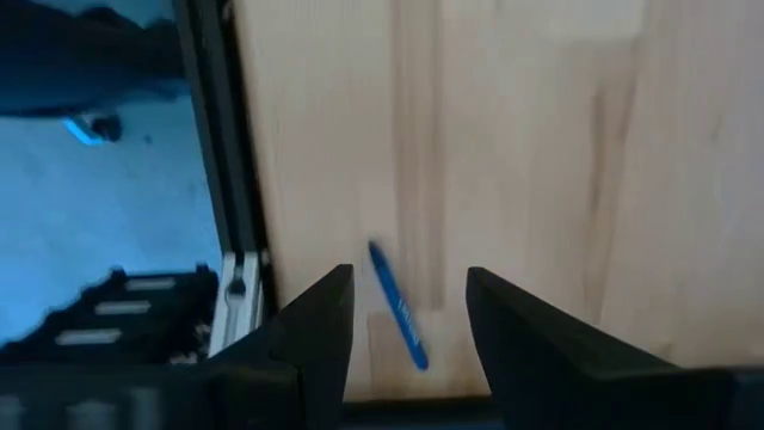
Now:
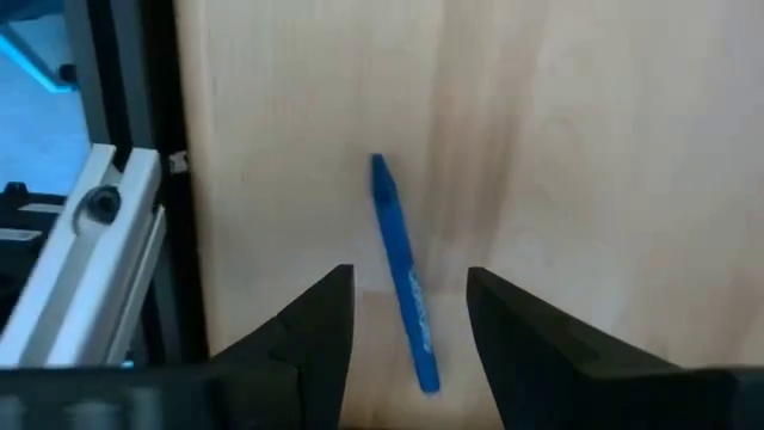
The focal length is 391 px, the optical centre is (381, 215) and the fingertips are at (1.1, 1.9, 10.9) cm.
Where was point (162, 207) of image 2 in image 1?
[261, 286]
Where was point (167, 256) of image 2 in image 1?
[265, 312]
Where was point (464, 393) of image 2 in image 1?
[444, 369]
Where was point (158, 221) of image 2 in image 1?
[260, 294]
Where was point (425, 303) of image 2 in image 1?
[412, 317]
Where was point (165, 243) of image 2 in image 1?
[264, 305]
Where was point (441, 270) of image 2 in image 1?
[417, 298]
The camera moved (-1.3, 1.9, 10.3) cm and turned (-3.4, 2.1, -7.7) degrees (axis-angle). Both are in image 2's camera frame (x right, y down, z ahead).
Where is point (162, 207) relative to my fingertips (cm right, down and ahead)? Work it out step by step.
In image 1: (261, 286)
Lens distortion: small
With the camera's turn undone = (261, 286) rotated by (3.4, -2.1, 7.7) degrees = (239, 245)
Shift in x = 239 − 162 = 77 px
Pixels from centre = 239 − 381 = -142 px
Depth = (focal length × move right − pixels from centre × move ahead) ÷ shift = (391 × (-1.3) − (-142) × 10.3) ÷ 77 = (-508.3 − (-1462.6)) ÷ 77 = 954.3 ÷ 77 = 12.4 cm
Right of the camera = (x − centre x) × depth ÷ focal length = (162 − 381) × 12.4 ÷ 391 = -6.9 cm
Down from the camera = (y − centre y) × depth ÷ focal length = (207 − 215) × 12.4 ÷ 391 = -0.3 cm
Offset = (right, down, depth) − fingertips = (-6.9, -0.3, 12.4) − (1.1, 1.9, 10.9) = (-8.0, -2.2, 1.5) cm
Would the fingertips close on that exact spot? no
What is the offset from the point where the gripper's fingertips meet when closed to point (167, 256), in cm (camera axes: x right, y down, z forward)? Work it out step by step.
In image 1: (265, 312)
Lens distortion: small
With the camera's turn undone = (265, 312) rotated by (3.4, -2.1, 7.7) degrees = (240, 271)
Shift in x = 240 − 167 = 73 px
Pixels from centre = 240 − 381 = -141 px
Depth = (focal length × move right − pixels from centre × move ahead) ÷ shift = (391 × (-1.3) − (-141) × 10.3) ÷ 73 = (-508.3 − (-1452.3)) ÷ 73 = 944 ÷ 73 = 12.9 cm
Right of the camera = (x − centre x) × depth ÷ focal length = (167 − 381) × 12.9 ÷ 391 = -7.1 cm
Down from the camera = (y − centre y) × depth ÷ focal length = (256 − 215) × 12.9 ÷ 391 = 1.4 cm
Offset = (right, down, depth) − fingertips = (-7.1, 1.4, 12.9) − (1.1, 1.9, 10.9) = (-8.2, -0.5, 2.0) cm
Would the fingertips close on that exact spot? no
